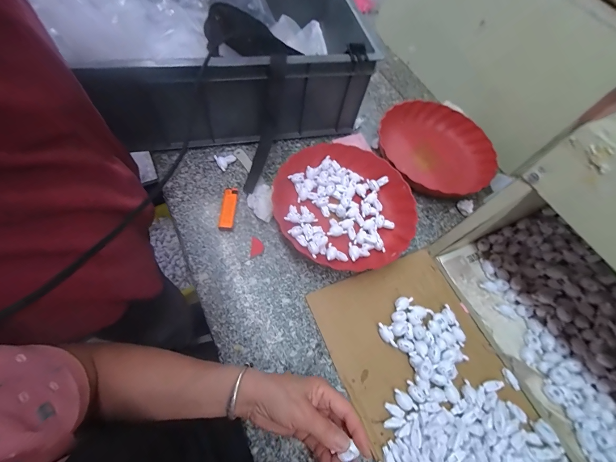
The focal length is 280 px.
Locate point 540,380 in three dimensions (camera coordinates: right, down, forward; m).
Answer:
(0.340, 0.218, 0.414)

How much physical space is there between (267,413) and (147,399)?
5.03 inches

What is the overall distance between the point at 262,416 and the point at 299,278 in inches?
7.82

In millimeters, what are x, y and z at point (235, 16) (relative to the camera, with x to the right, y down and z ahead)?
(-130, -383, 506)

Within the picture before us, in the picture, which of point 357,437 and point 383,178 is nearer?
point 357,437

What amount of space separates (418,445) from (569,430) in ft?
0.763

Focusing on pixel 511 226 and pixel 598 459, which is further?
pixel 511 226

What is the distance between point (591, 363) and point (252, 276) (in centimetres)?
50.0

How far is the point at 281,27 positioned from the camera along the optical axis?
683 millimetres

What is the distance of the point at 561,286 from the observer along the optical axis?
0.449 metres

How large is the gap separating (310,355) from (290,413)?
0.119 metres

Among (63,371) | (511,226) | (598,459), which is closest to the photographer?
(63,371)

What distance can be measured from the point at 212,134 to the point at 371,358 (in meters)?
0.474

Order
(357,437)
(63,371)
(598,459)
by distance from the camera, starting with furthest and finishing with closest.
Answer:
(598,459)
(357,437)
(63,371)

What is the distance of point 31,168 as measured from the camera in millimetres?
229

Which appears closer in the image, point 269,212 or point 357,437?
point 357,437

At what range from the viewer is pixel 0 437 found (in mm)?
163

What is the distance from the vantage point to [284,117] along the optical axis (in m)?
0.537

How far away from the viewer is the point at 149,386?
0.987ft

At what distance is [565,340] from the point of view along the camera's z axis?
426mm

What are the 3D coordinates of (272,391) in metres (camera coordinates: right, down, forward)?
(-0.038, 0.170, 0.299)

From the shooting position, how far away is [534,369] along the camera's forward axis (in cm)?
41.5

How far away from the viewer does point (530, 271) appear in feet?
1.568
